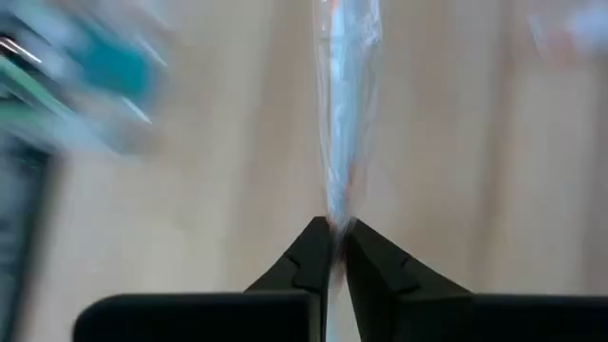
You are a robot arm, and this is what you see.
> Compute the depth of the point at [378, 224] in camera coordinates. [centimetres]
20.9cm
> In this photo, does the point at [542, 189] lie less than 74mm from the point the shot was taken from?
no
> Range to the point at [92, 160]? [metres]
0.361m
